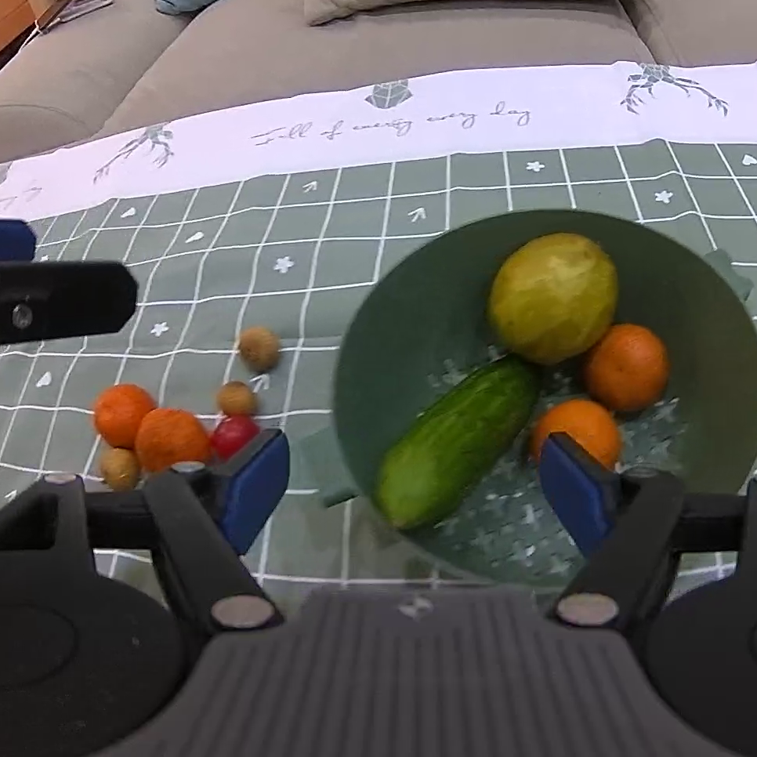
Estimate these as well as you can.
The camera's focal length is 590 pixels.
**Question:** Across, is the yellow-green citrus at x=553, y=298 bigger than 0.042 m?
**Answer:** Yep

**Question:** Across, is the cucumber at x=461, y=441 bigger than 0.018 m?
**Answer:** Yep

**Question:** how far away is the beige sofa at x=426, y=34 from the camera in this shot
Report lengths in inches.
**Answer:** 25.4 in

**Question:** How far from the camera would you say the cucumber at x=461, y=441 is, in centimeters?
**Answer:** 23.4 cm

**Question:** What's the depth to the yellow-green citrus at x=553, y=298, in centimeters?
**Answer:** 27.2 cm

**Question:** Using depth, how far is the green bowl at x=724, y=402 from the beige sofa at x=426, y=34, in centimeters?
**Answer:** 55.5 cm

